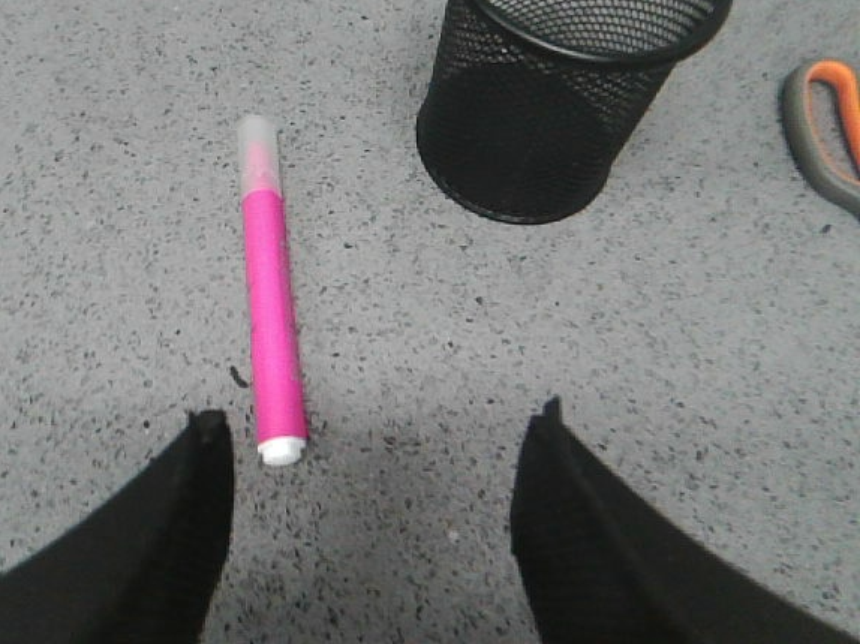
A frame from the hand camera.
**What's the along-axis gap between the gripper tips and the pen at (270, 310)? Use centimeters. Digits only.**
12.9

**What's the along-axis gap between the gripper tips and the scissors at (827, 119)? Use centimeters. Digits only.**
22.4

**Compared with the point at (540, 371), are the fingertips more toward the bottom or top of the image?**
Bottom.

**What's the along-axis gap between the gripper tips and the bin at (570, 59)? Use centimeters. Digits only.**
11.4

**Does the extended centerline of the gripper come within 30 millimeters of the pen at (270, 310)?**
No.

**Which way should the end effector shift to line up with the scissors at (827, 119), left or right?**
right

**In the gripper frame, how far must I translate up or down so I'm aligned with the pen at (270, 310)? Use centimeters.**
3.3 down

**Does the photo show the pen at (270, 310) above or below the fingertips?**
Above.

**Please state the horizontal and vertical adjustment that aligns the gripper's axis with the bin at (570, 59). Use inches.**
2.1 right, 2.0 up

